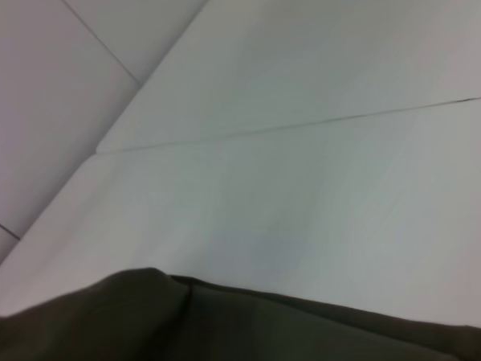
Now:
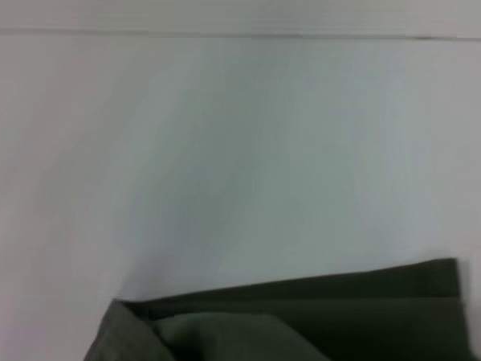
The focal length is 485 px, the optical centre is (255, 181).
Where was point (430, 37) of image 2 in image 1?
[472, 96]
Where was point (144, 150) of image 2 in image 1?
[237, 210]
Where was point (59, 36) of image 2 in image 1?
[187, 141]
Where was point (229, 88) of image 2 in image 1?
[306, 157]
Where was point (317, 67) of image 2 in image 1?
[377, 132]
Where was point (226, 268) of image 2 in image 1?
[292, 291]
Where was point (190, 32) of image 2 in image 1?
[281, 123]
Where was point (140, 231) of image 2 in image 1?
[227, 270]
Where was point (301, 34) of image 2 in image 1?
[366, 111]
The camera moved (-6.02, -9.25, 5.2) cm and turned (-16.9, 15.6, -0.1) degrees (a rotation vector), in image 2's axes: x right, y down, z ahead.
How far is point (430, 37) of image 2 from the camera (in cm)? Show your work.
In image 1: (472, 96)
Lens distortion: small
Without the rotation = (472, 96) rotated by (16.9, -15.6, 0.1) degrees = (340, -51)
Disparity in x = 340 − 430 = -90 px
Pixels from centre = 340 − 255 = 85 px
Depth = (focal length × move right − pixels from centre × move ahead) / disparity = (485 × (-6.02) − 85 × 5.2) / (-90) = (-2919.7 − 442) / (-90) = -3361.7 / (-90) = 37.4 cm
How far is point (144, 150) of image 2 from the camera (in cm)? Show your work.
In image 1: (237, 210)
Lens distortion: small
Without the rotation = (237, 210) rotated by (16.9, -15.6, 0.1) degrees = (97, 61)
Disparity in y = 61 − 150 = -89 px
Pixels from centre = 61 − 181 = -120 px
Depth = (focal length × move down − pixels from centre × move ahead) / disparity = (485 × (-9.25) − (-120) × 5.2) / (-89) = (-4486.25 − (-624)) / (-89) = -3862.25 / (-89) = 43.4 cm
